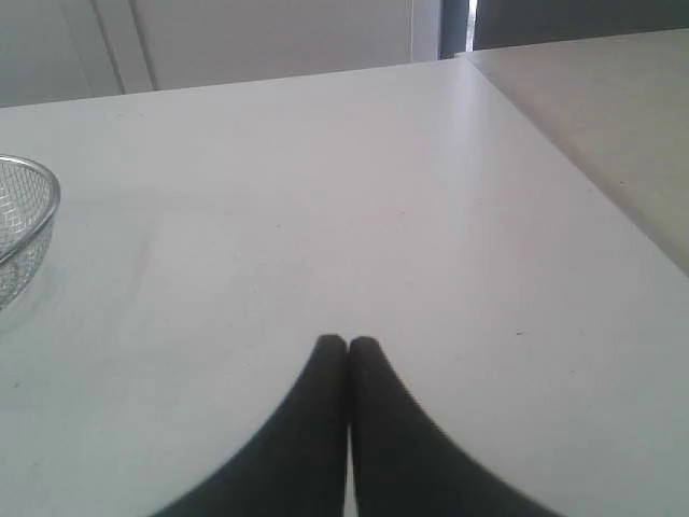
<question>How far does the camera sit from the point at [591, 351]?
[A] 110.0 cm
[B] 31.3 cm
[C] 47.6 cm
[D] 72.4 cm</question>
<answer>B</answer>
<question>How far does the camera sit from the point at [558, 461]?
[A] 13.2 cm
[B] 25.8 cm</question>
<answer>B</answer>
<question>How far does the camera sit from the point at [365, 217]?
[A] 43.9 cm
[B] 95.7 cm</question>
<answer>A</answer>
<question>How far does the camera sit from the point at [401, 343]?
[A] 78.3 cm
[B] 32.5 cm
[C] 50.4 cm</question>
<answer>B</answer>
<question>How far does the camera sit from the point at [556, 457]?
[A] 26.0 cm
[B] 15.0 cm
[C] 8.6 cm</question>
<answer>A</answer>
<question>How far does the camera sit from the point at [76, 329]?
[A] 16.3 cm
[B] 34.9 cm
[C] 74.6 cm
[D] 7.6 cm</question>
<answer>B</answer>
